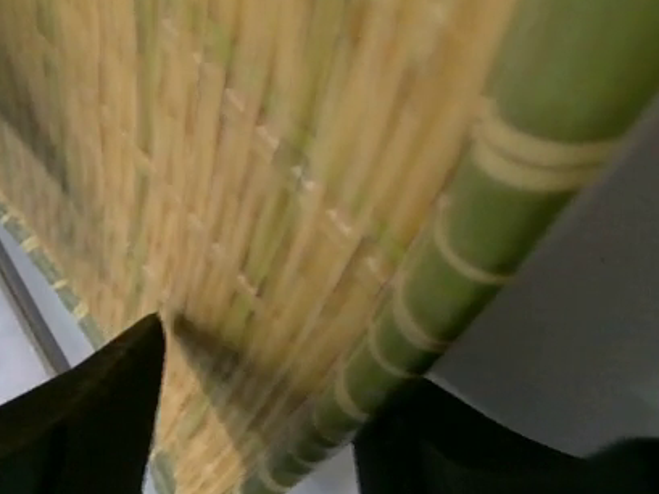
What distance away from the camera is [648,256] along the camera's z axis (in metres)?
0.099

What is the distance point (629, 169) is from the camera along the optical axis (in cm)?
9.7

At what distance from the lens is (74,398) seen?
88mm

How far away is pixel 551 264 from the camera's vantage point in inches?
4.38

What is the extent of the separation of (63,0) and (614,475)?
0.428 feet

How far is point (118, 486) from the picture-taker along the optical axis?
0.305ft

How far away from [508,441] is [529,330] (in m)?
0.047

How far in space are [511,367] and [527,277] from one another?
0.020 metres

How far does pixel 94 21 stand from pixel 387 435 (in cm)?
9.8

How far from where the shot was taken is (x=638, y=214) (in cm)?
9.8

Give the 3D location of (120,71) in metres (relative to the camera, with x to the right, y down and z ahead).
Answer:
(-0.045, -0.037, 0.131)

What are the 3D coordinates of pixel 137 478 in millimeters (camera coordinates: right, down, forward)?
(-33, 40, 108)

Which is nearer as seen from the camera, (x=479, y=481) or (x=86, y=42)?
(x=479, y=481)

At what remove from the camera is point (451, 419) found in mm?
84

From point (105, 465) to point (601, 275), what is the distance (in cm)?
8.2

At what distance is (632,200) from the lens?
3.87 inches

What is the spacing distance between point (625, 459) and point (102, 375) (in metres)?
0.081

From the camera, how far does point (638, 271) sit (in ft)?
0.332

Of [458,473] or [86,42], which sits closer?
[458,473]

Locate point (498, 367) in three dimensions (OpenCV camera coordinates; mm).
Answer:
(33, 24, 127)
